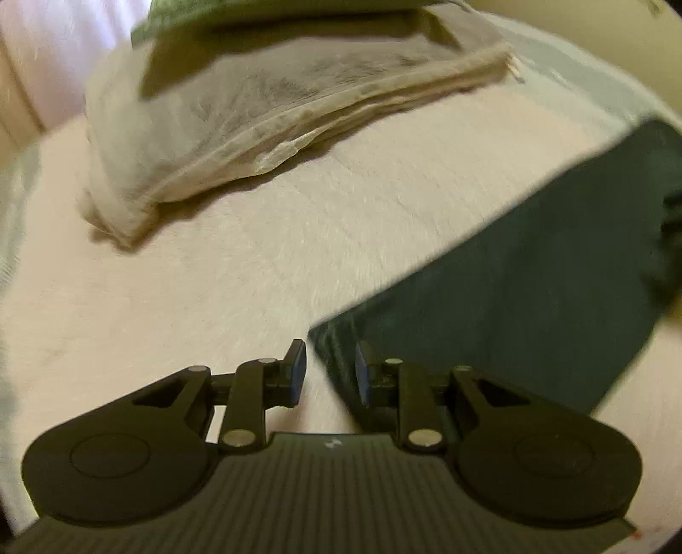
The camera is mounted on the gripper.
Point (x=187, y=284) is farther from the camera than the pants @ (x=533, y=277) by 36 millimetres.
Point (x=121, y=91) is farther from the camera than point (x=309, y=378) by 33 millimetres.
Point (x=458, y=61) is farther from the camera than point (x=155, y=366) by 144 millimetres.
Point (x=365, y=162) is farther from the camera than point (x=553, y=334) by 128 millimetres.
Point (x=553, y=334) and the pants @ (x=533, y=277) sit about 50 millimetres from each other.
